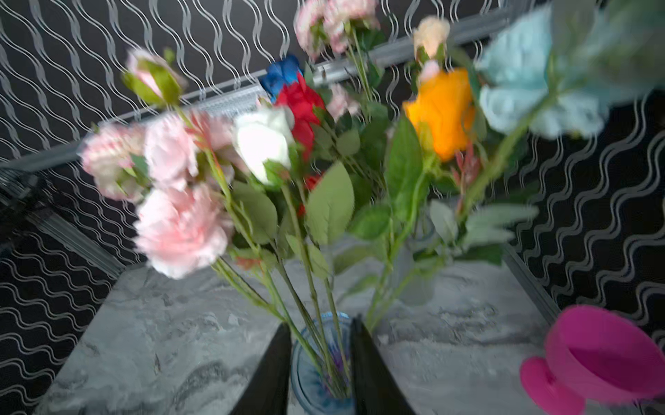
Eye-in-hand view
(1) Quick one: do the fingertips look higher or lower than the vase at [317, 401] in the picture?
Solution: The fingertips are higher in the picture.
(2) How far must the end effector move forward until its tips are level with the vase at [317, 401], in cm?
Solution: 7.2 cm more.
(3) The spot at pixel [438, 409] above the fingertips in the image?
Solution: No.
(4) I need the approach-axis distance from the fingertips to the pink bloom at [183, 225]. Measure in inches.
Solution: That'd be 3.3 in.
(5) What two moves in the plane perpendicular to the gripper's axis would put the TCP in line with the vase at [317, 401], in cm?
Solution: Move the gripper 0.1 cm to the left and 20.7 cm down.
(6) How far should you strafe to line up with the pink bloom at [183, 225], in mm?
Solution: Around 98 mm to the left.
